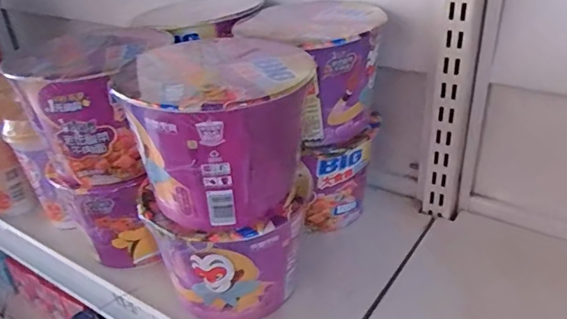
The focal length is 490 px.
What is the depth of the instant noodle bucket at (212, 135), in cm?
38.8
